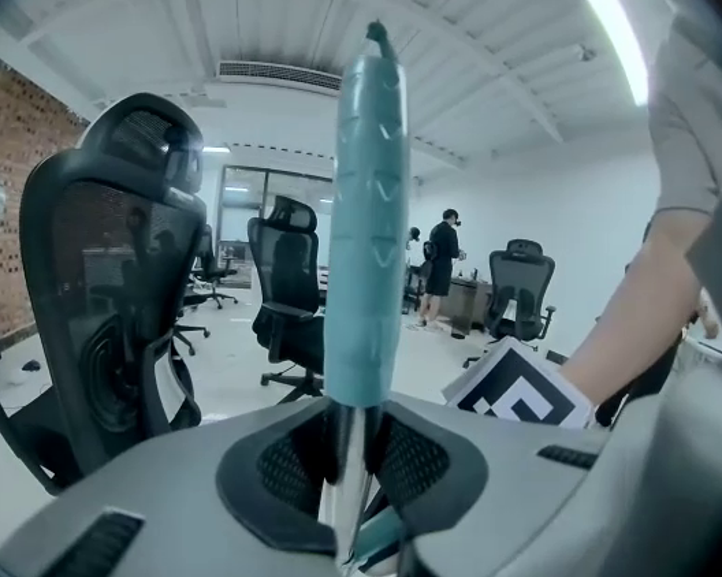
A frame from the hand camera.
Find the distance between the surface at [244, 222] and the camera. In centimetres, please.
The depth is 382.2 cm.
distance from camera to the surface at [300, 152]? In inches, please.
About 143.7 in from the camera.
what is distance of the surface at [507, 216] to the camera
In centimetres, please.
280.4 cm, roughly.
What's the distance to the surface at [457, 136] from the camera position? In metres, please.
2.680 m or so.
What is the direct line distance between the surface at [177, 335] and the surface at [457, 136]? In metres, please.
Around 4.371 m, point to point.
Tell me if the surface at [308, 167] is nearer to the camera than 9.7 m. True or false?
true
